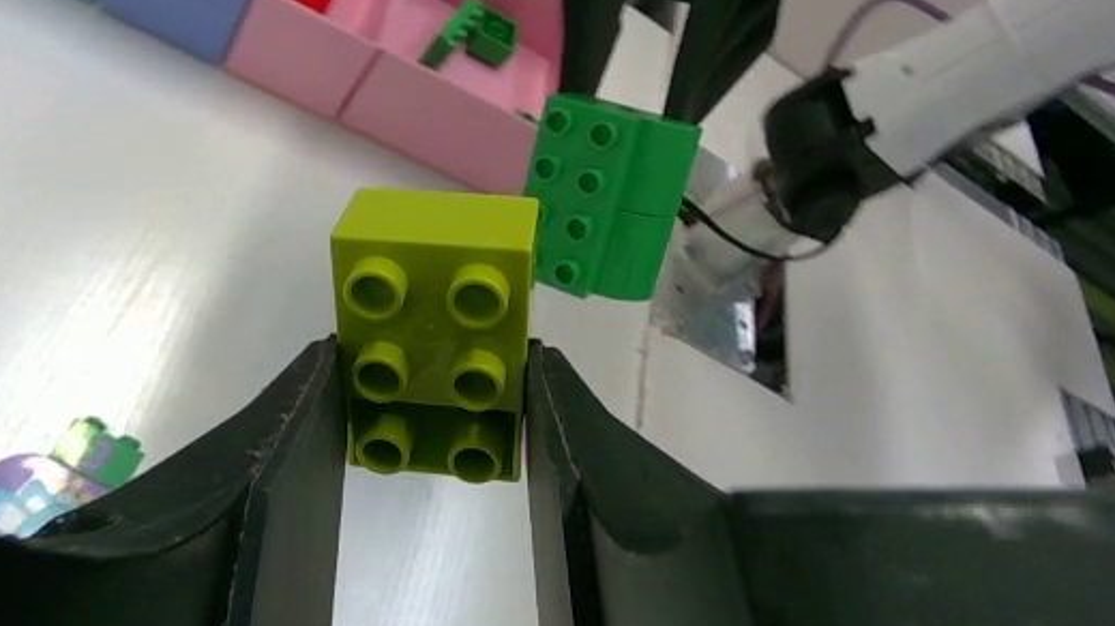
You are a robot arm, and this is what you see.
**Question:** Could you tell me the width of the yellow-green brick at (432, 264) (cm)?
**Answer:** I'd put it at 3.0 centimeters.

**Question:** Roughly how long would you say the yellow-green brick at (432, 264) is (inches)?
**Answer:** I'd put the yellow-green brick at (432, 264) at 1.9 inches.

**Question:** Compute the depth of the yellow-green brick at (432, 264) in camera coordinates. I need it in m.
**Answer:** The camera is 0.130 meters from the yellow-green brick at (432, 264).

